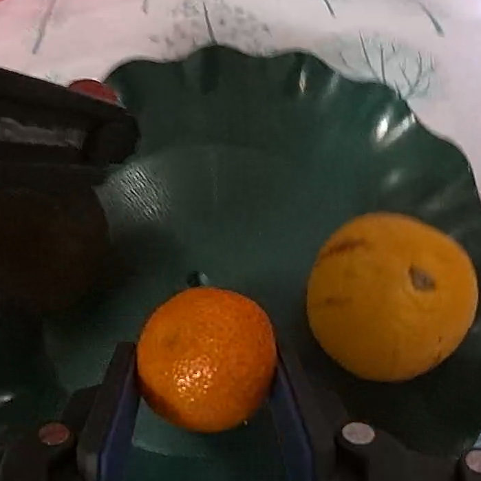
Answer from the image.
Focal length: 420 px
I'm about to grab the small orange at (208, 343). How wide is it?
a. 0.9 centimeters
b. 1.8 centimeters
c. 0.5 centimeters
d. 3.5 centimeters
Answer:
d.
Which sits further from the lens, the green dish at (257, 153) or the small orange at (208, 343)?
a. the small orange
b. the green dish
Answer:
b.
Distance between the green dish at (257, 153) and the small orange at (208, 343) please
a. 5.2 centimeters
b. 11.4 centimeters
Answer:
b.
